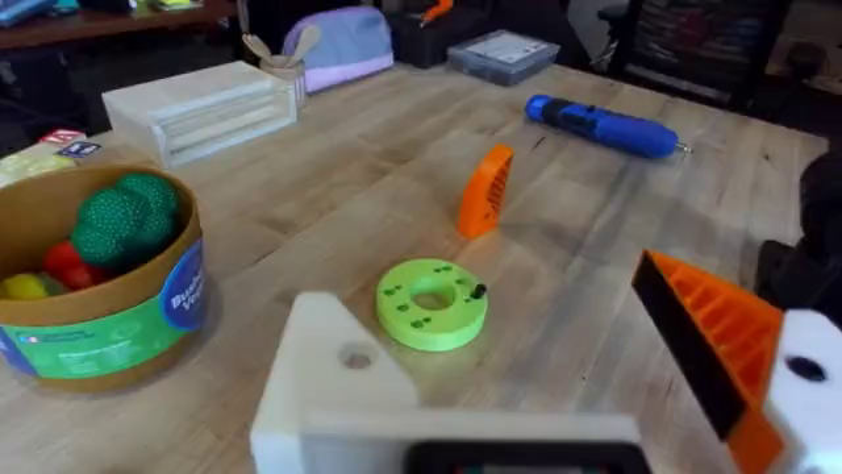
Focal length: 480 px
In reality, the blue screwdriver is 0.044m wide.
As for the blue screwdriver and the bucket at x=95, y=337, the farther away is the blue screwdriver.
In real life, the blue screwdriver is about 0.235m long.
